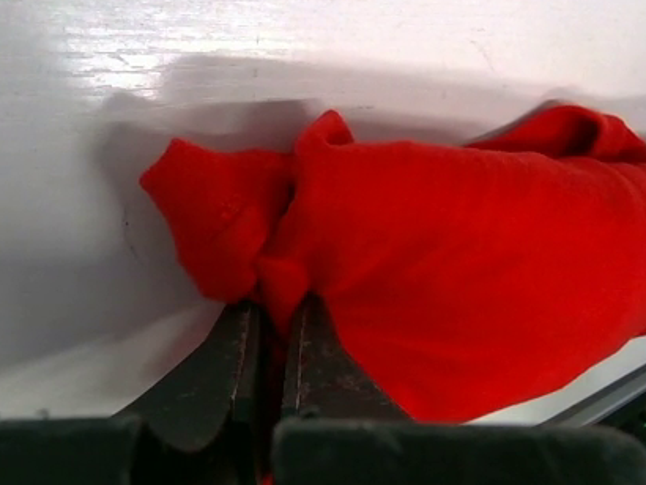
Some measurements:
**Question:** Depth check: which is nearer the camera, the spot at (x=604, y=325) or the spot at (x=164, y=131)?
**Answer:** spot at (x=164, y=131)

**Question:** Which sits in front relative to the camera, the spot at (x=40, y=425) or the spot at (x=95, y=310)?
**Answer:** spot at (x=40, y=425)

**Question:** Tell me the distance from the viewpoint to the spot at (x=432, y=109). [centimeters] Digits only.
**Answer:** 16.9

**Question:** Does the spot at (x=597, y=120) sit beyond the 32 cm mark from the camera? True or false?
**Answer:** False.

